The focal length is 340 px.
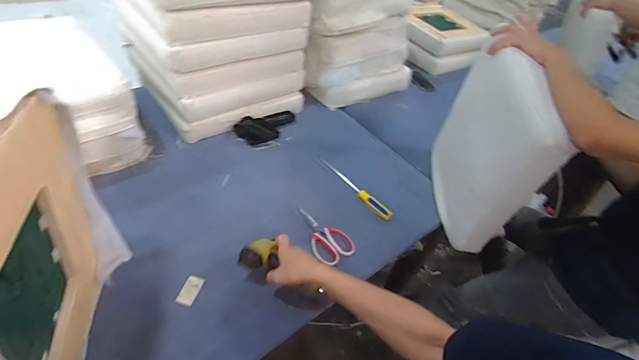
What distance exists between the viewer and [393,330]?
1.721 ft

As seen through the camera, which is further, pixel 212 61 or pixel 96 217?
pixel 212 61

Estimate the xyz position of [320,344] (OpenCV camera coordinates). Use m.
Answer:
(0.003, 0.685, 1.424)

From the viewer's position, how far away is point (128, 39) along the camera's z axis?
1.086 m

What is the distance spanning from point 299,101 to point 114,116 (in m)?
0.625

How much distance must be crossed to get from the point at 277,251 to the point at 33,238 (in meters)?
0.408

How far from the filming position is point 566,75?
737 millimetres

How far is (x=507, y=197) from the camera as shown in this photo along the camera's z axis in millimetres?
759

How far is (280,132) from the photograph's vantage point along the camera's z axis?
3.867ft

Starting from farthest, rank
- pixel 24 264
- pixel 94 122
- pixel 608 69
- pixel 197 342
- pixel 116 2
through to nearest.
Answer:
1. pixel 608 69
2. pixel 116 2
3. pixel 94 122
4. pixel 197 342
5. pixel 24 264

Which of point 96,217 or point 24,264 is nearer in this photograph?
point 24,264

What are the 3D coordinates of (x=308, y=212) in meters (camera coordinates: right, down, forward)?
(-0.029, 0.087, 0.918)

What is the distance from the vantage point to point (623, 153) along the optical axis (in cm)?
55.2

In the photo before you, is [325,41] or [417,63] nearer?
[325,41]

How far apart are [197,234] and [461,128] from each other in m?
0.800

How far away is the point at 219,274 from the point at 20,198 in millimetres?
425

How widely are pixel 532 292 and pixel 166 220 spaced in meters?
0.943

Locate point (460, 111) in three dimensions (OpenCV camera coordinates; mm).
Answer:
(427, -208, 1034)

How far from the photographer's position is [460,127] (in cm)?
102.5

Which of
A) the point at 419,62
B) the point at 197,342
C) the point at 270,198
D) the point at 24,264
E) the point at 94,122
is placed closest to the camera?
the point at 24,264

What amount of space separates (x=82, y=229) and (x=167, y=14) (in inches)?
20.31

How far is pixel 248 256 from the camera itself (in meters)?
0.718

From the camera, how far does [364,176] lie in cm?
102.0
